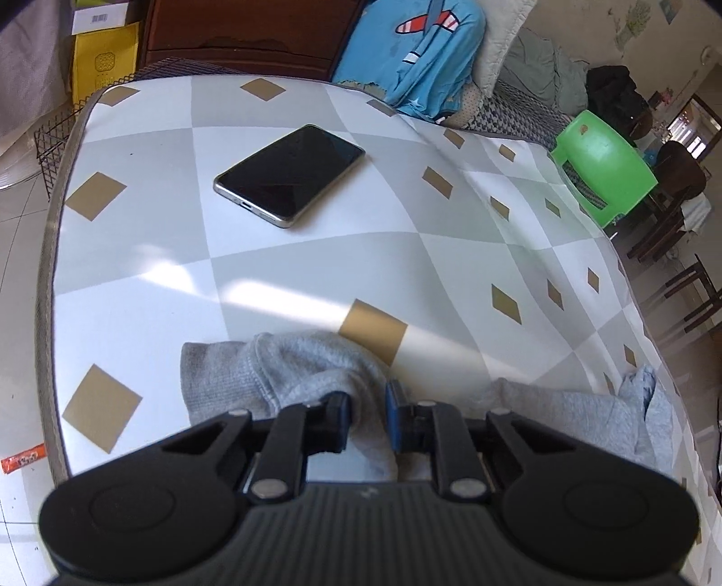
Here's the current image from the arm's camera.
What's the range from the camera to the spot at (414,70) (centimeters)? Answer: about 46.8 centimeters
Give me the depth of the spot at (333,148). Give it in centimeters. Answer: about 32.1 centimeters
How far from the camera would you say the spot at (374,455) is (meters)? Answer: about 0.153 meters
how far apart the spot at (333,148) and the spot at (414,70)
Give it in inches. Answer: about 12.1 inches
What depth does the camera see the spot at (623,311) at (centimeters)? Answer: about 59.4 centimeters
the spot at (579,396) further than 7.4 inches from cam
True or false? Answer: true
